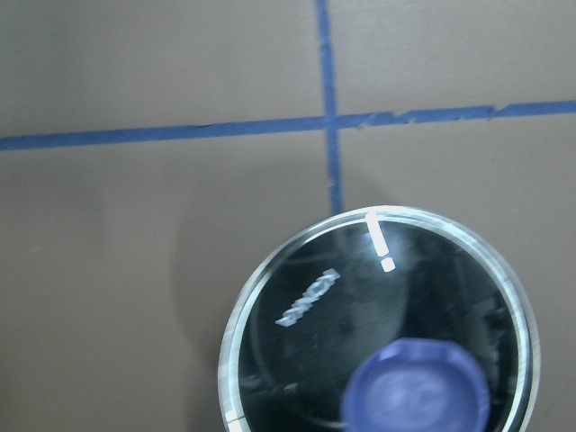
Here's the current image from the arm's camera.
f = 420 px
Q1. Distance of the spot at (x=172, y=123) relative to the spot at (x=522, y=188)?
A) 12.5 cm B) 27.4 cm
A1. B

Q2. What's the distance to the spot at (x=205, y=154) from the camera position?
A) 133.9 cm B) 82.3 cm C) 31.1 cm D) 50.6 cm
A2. C

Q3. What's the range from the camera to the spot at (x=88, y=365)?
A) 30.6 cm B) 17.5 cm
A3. A

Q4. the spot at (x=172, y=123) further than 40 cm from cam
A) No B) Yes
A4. A

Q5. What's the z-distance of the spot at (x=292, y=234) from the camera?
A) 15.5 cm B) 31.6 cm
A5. B

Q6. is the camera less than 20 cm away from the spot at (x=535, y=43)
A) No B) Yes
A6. A

